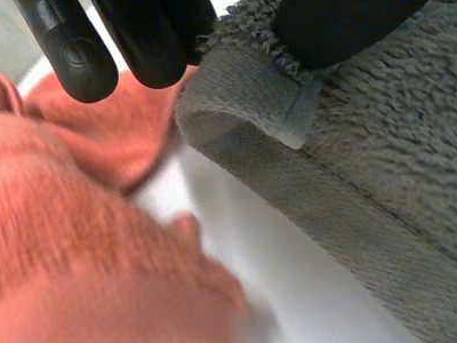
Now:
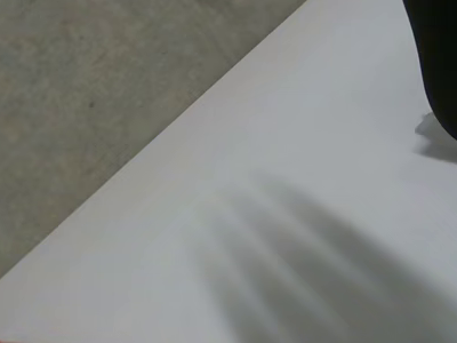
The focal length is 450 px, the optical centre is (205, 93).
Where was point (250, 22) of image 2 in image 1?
out of view
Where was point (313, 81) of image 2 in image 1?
out of view
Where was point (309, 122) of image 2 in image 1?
out of view
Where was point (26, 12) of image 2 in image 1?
out of view
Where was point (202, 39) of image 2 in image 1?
out of view
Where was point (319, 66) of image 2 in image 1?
out of view
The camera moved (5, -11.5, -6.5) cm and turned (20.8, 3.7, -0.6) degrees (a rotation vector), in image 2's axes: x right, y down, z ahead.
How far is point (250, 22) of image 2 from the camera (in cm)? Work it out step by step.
Match in image 1: out of view, so can't triangulate
Estimated depth: about 70.8 cm
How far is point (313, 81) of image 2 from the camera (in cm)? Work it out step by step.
Match in image 1: out of view, so can't triangulate
Estimated depth: about 46.2 cm
